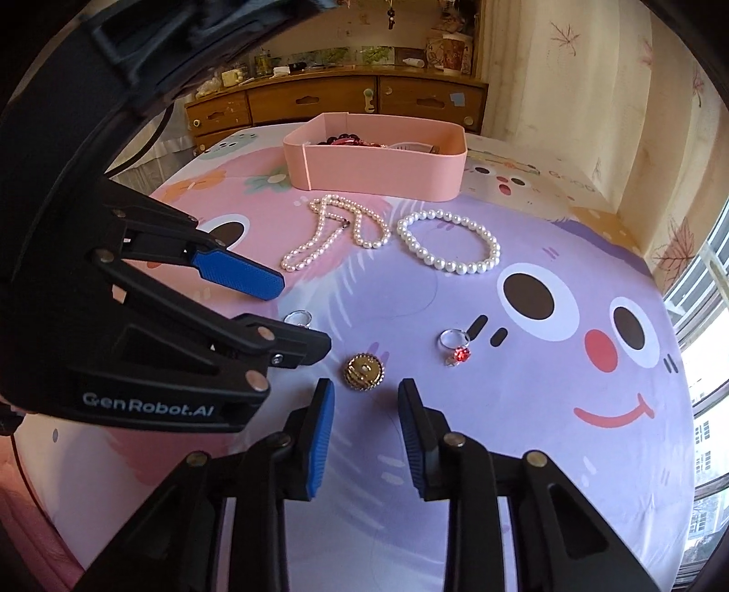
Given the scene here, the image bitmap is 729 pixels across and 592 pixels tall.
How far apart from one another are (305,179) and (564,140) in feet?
1.442

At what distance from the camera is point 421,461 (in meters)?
0.073

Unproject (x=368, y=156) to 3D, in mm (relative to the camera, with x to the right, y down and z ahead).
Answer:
(2, -131, 205)

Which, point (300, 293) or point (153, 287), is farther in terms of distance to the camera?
point (300, 293)

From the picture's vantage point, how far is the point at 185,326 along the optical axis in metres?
0.069

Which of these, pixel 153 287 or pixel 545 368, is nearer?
pixel 153 287

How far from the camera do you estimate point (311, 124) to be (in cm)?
26.5

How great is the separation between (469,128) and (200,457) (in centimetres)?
98.3

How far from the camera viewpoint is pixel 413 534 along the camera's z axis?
0.090m

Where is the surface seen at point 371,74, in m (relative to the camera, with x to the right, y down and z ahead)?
(0.016, -0.743, 0.629)

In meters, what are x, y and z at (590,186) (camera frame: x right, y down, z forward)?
(0.337, -0.191, 0.284)

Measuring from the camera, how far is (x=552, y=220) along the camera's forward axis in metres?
0.217

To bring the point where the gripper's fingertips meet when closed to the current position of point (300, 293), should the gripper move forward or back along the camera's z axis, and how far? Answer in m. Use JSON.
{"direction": "forward", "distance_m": 0.039}

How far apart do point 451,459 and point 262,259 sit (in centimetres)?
17.6

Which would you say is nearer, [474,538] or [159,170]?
[474,538]

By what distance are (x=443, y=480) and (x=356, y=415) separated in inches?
2.49

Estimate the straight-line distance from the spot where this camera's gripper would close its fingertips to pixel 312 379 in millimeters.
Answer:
29

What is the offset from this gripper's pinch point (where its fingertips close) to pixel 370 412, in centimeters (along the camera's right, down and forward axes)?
(0.1, 1.0, -0.4)

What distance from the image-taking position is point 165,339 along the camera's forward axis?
0.053 meters

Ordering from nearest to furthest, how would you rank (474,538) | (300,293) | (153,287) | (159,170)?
1. (474,538)
2. (153,287)
3. (300,293)
4. (159,170)

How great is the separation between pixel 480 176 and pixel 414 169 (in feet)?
0.364

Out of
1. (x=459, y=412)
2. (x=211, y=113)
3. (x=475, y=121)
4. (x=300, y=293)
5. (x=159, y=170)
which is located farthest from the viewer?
(x=159, y=170)

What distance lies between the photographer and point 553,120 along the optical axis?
0.303 m

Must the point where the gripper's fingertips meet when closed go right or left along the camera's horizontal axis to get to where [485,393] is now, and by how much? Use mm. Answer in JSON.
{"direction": "right", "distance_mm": 59}

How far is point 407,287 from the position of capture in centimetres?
16.9

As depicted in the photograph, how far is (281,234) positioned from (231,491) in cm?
18.6

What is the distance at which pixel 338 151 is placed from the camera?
206 mm
